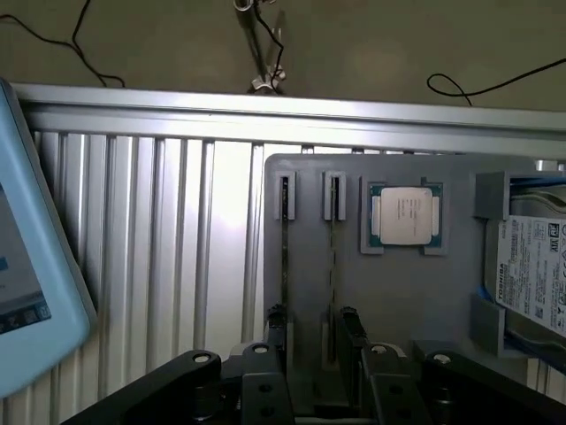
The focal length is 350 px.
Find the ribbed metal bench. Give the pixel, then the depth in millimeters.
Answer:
(159, 249), 282 millimeters

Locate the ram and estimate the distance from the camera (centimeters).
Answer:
[332,266], 26.4 centimeters

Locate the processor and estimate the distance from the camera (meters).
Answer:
[405,215], 0.249 meters

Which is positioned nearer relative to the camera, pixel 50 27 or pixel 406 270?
pixel 406 270

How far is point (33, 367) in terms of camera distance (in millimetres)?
251

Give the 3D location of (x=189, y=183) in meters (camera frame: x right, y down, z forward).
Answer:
(-0.074, -0.026, 0.278)

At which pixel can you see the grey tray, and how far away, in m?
[416,301], 0.265 m

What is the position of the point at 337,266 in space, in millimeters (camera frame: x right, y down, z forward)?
(42, 38, 266)

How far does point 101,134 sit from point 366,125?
0.213 metres

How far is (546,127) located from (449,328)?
0.173 meters

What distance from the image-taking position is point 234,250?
0.279 m

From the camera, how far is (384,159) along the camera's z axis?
26.2 centimetres

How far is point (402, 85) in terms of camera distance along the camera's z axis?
3.585 ft

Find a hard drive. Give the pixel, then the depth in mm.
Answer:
(531, 266), 204 mm

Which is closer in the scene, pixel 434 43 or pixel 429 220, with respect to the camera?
pixel 429 220

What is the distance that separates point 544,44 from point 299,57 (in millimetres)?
767

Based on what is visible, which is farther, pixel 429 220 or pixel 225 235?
pixel 225 235

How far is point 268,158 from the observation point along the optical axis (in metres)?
0.269

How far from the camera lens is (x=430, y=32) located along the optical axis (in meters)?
1.089

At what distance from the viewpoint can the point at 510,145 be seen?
0.883ft

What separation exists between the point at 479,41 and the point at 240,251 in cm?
119.0

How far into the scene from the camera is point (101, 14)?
1113mm
